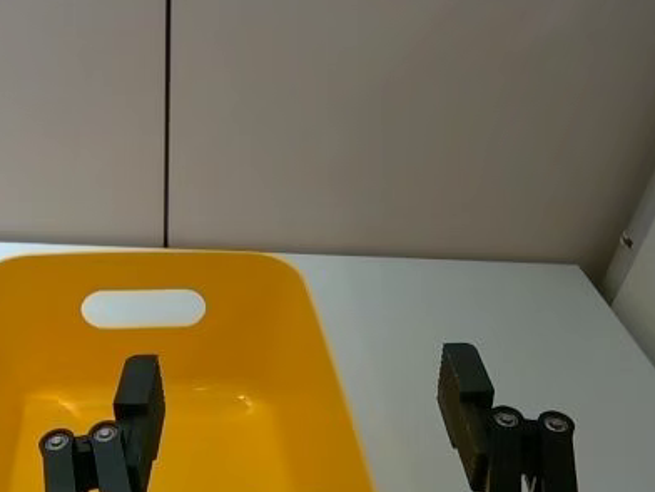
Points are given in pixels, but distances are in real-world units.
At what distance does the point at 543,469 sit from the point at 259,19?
436 millimetres

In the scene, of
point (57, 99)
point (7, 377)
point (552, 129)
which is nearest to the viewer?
point (7, 377)

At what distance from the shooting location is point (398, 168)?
613 millimetres

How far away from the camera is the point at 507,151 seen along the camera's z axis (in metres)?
0.616

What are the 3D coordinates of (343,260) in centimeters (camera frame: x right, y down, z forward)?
(1.5, 1.5, 65.9)

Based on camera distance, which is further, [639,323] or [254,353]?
[639,323]

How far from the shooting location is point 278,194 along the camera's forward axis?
61.3cm

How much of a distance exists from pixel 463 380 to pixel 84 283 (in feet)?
1.014

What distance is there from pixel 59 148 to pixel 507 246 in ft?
1.451

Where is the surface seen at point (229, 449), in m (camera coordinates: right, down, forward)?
(-0.068, 0.141, 0.447)

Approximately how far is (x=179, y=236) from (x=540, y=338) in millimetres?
346

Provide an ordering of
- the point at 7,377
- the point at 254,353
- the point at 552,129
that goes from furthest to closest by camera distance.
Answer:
1. the point at 552,129
2. the point at 254,353
3. the point at 7,377

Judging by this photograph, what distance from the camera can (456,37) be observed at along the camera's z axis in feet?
1.774

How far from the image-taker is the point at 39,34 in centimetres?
48.5

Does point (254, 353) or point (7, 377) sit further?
point (254, 353)

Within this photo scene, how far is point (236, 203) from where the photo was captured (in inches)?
24.14

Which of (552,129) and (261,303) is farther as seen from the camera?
(552,129)

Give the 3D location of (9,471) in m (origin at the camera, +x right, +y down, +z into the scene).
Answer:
(-0.202, 0.143, 0.396)

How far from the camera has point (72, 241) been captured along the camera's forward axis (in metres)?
0.610

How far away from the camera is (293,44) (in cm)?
52.4

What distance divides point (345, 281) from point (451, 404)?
455 mm

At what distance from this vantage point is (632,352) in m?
0.602

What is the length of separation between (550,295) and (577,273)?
0.061 meters
